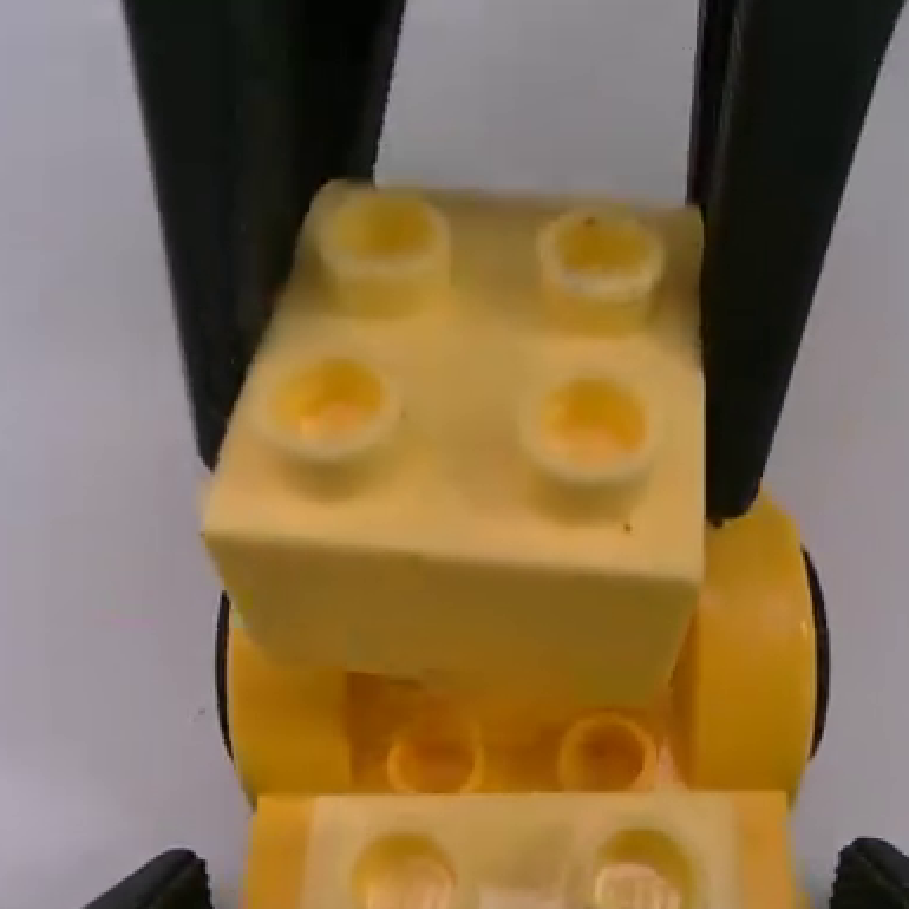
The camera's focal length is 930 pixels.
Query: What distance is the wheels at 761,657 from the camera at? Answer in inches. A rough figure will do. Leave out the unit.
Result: 3
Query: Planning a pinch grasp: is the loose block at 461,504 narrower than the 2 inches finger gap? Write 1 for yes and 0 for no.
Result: 1
